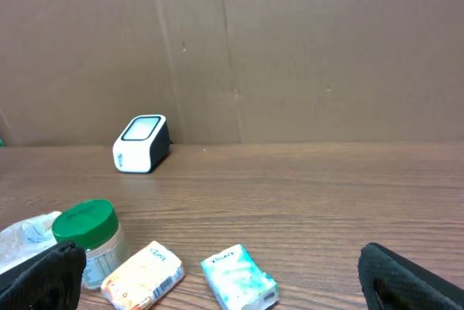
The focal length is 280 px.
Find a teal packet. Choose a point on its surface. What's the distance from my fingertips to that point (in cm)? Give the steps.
Where the fingertips would meet: pixel (226, 256), depth: about 9.5 cm
Teal packet: pixel (245, 289), depth: about 26.6 cm
Ahead = object depth - fingertip depth = 26.6 - 9.5 = 17.1 cm
Right of the fingertips: about 1.8 cm
Down from the fingertips: about 9.5 cm
Straight-line distance = sqrt(ahead^2 + right^2 + down^2) = sqrt(17.1^2 + 1.8^2 + 9.5^2) = 19.6 cm
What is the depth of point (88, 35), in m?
0.656
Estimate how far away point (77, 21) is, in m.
0.647
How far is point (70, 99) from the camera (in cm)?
75.8
